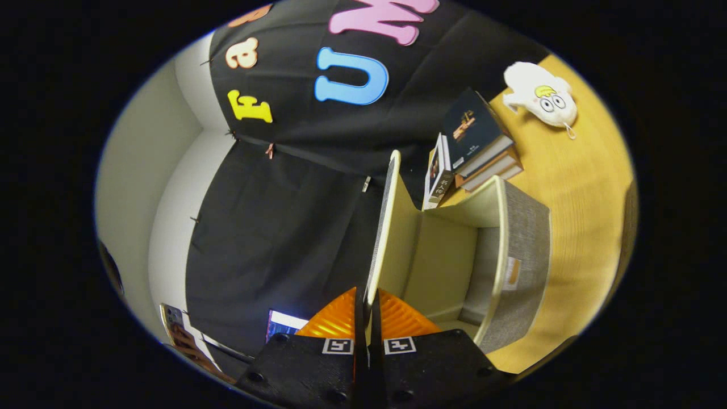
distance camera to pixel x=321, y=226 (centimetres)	106.0
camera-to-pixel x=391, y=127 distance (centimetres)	78.2
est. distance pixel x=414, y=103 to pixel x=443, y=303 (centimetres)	76.1
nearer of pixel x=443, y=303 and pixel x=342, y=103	pixel x=443, y=303
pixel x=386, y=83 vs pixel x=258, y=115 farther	pixel x=258, y=115
